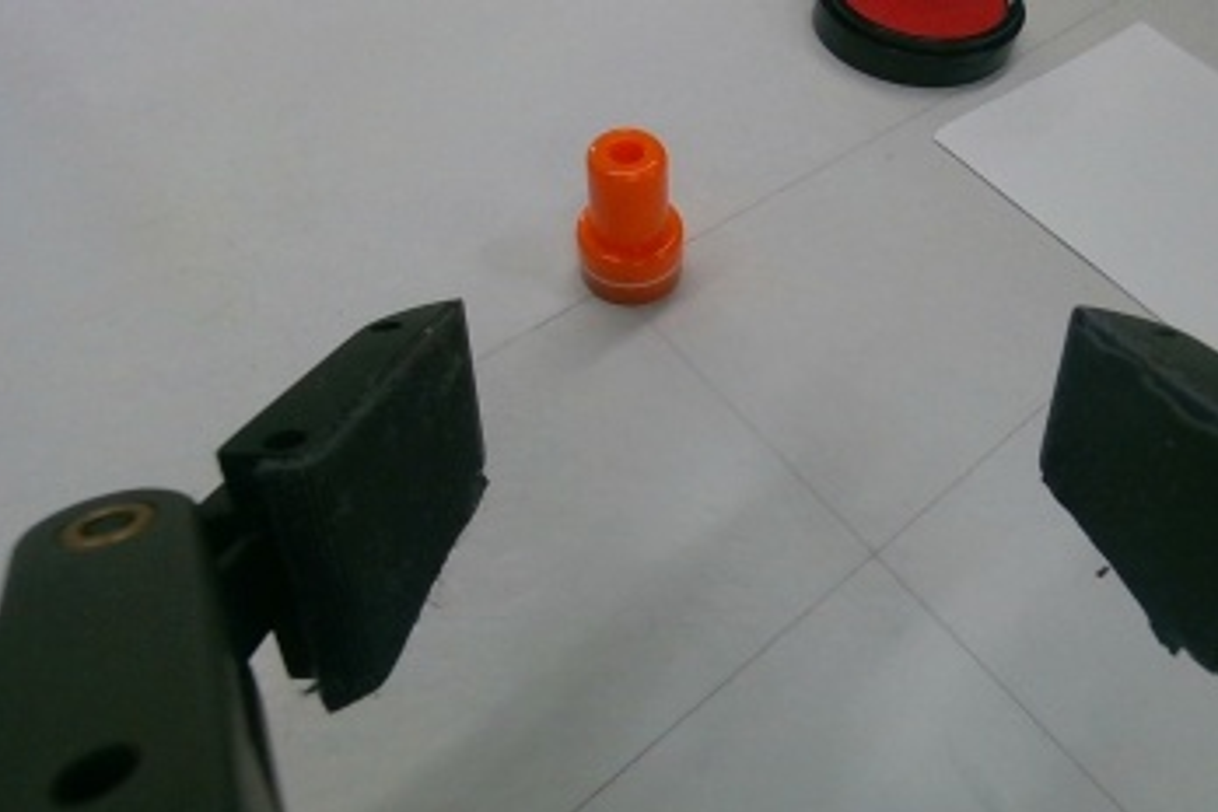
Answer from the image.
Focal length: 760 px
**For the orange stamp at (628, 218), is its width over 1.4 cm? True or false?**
True

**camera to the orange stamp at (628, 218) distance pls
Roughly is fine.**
17 cm

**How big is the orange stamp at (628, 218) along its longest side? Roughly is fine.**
4 cm

